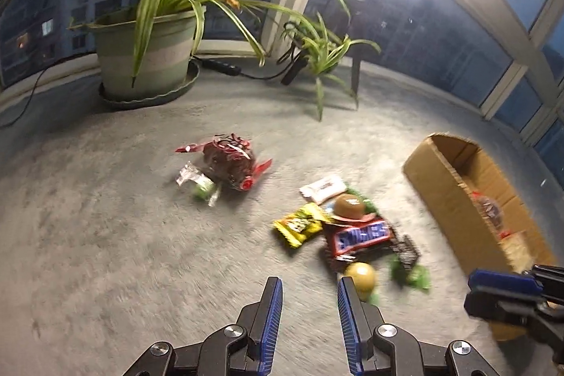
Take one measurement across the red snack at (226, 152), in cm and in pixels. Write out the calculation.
Real span ≈ 4.3 cm
Edges: (208, 177), (239, 136)
Apparent span = √((239 - 208)² + (177 - 136)²) = 51 px
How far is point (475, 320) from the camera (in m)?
0.209
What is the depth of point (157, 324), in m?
0.130
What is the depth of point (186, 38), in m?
0.210
